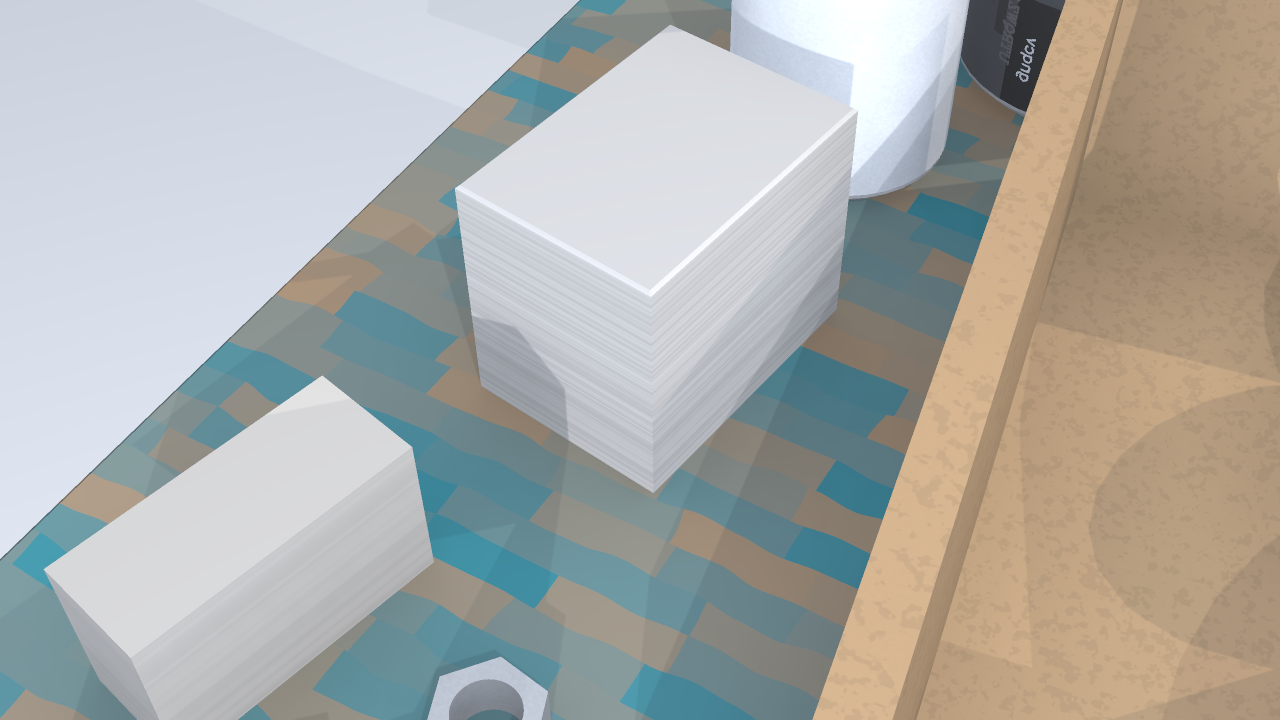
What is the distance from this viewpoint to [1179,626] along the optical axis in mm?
287

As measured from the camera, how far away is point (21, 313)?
1355mm

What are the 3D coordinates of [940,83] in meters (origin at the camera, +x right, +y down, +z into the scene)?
(0.067, -0.062, 0.353)

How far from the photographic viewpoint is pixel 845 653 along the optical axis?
20.1 centimetres

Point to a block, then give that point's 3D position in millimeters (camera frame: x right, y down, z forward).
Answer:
[248, 561], at (-65, 33, 262)

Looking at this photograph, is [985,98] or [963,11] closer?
[963,11]

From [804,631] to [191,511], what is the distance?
0.367 ft

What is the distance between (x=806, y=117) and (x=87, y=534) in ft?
0.531

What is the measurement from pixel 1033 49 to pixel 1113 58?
0.037 metres

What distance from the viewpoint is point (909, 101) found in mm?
349

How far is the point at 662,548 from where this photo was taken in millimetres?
305

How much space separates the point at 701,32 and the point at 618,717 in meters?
0.205

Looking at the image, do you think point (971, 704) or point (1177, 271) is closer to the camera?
point (971, 704)

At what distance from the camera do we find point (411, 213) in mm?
371

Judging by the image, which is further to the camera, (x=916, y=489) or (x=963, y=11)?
(x=963, y=11)

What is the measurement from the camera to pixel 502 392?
0.328 metres

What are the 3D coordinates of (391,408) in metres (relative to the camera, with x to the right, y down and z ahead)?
(-0.052, 0.010, 0.330)

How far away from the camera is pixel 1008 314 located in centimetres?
24.1
